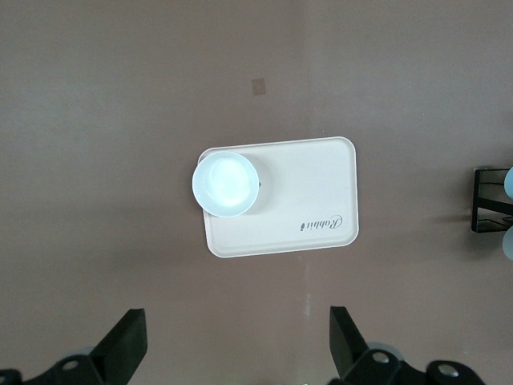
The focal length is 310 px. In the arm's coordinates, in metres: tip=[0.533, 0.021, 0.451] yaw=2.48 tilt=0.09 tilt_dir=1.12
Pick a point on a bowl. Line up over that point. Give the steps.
Bowl: pixel (226, 183)
Spot straight below the gripper: (249, 189)
Gap right in the picture ~ -0.043 m
Gap up in the picture ~ 0.011 m
Picture right, in the arm's axes = (cos(yaw), sin(yaw)) = (cos(2.48), sin(2.48)) = (-0.789, 0.614)
Picture up, in the arm's axes = (-sin(yaw), cos(yaw)) = (-0.614, -0.789)
Move = gap right * picture right + gap up * picture up = -0.043 * (-0.789, 0.614) + 0.011 * (-0.614, -0.789) = (0.027, -0.035) m
Goal = tip + move = (0.533, 0.021) + (0.027, -0.035) = (0.560, -0.014) m
Length of the move = sqrt(0.027**2 + (-0.035)**2) = 0.044 m
Lined up already (within 0.02 m)? 0.044 >= 0.02, so no
